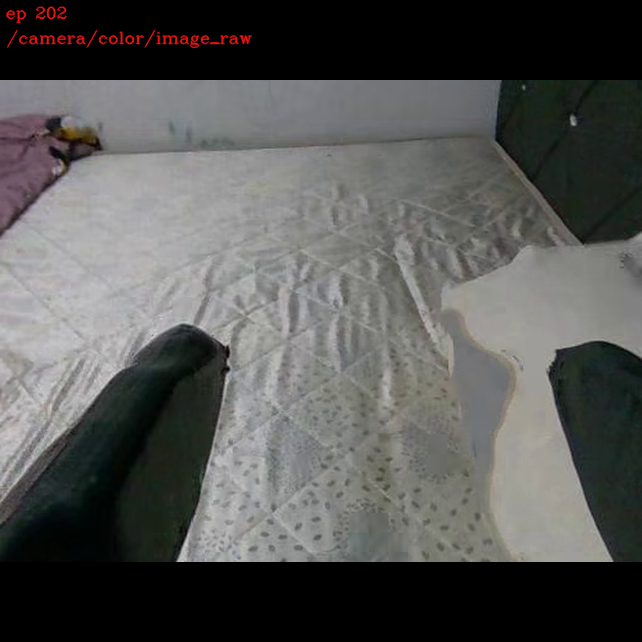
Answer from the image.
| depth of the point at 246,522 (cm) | 48.6 |
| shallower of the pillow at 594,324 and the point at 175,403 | point at 175,403 |
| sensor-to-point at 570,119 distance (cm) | 85.5 |
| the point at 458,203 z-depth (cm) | 99.2 |
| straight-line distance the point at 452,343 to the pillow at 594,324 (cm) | 16.7 |
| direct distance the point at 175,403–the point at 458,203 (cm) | 99.5 |
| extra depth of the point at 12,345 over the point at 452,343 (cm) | 16.1 |
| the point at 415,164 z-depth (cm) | 115.7 |
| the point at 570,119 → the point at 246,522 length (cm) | 83.5 |
